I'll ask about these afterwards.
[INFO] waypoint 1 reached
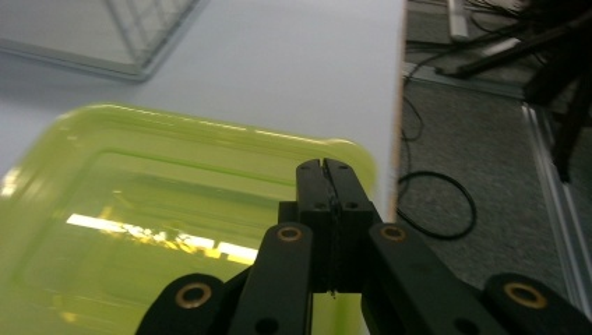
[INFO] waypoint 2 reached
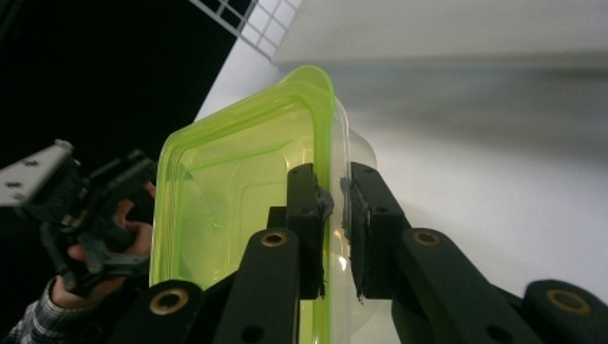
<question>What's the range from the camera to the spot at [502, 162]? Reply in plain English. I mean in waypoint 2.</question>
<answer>Approximately 154 mm.</answer>
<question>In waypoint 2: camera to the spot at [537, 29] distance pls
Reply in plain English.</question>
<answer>I'd estimate 151 mm.</answer>
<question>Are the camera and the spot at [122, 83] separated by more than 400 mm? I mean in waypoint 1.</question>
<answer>No.</answer>
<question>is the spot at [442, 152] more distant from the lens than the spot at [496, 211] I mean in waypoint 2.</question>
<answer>Yes.</answer>
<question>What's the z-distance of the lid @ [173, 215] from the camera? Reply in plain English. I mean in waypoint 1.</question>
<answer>Approximately 173 mm.</answer>
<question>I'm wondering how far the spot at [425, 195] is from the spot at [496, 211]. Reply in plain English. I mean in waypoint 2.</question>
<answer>That's roughly 38 mm.</answer>
